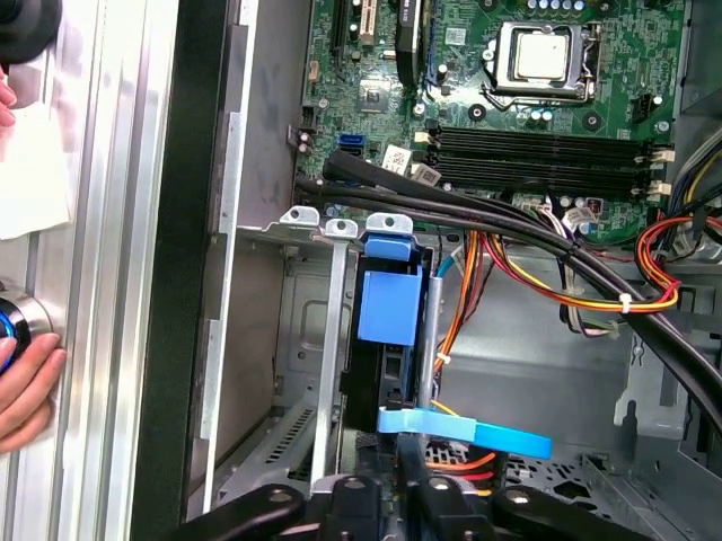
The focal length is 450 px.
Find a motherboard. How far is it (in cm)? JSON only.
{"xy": [527, 102], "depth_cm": 29.7}
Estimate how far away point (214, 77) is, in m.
0.157
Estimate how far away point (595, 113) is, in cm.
29.3
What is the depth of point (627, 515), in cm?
23.4
